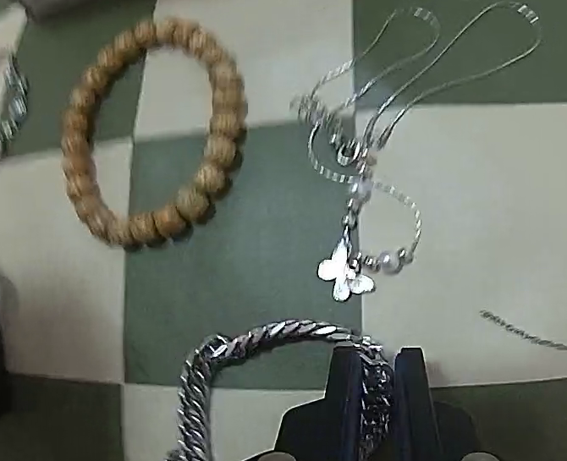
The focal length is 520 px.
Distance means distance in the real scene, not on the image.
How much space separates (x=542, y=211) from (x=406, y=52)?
0.215 feet

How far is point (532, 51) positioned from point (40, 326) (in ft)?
0.63

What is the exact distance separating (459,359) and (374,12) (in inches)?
4.47

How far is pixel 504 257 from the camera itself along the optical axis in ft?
0.44

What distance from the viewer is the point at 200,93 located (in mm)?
173

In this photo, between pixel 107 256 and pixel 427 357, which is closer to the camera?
pixel 427 357

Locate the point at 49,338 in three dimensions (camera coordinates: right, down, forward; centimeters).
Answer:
(-8.4, 3.7, 16.9)

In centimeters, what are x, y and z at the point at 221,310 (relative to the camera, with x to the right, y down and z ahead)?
(-1.9, 2.3, 15.4)

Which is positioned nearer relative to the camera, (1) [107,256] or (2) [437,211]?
(2) [437,211]

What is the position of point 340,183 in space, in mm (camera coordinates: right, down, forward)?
(17, -14, 152)

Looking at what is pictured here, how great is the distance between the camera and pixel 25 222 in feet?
0.60

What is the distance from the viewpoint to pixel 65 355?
16.6 centimetres

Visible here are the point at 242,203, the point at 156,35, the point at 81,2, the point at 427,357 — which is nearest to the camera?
the point at 427,357

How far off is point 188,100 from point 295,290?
2.97 inches

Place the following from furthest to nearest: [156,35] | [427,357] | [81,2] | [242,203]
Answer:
[81,2] > [156,35] > [242,203] > [427,357]

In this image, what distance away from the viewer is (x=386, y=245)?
0.472 feet

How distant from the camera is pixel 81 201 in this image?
172 mm

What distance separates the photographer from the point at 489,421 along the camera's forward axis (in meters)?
0.13

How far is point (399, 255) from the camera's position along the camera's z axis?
0.14m

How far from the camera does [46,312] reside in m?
0.17

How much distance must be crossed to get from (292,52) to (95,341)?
11.5cm

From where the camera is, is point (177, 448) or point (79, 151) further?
point (79, 151)

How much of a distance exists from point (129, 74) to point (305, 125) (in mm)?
74
